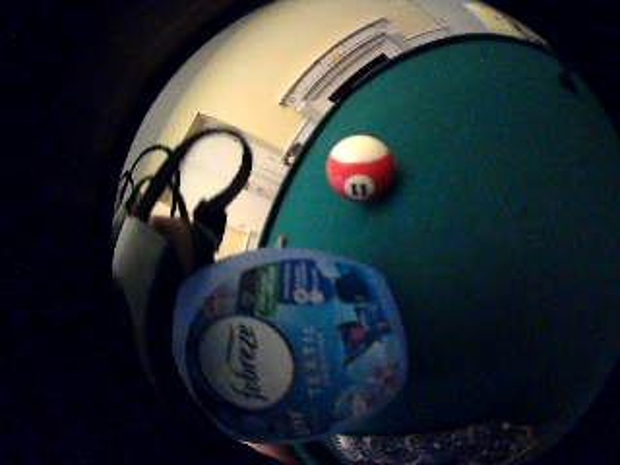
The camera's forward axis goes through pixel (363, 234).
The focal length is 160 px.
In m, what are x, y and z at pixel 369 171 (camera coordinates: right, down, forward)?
(0.004, -0.046, 0.109)

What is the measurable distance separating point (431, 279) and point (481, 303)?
0.112ft

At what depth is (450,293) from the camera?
77 mm

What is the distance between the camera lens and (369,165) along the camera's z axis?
0.11 meters

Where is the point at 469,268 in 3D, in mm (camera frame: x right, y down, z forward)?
(59, 19, 74)

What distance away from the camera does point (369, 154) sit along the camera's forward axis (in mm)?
108

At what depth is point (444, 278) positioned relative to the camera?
8.3 centimetres

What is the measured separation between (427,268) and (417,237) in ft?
0.07

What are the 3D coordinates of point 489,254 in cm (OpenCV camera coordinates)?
(6.9, 1.1, 6.9)

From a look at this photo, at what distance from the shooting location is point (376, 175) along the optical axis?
0.11 m

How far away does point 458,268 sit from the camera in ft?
0.26

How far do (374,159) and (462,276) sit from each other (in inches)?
3.80

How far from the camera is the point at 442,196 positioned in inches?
3.97

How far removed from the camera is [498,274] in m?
0.06

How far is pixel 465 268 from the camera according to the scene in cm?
7.6

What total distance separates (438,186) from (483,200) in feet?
0.12
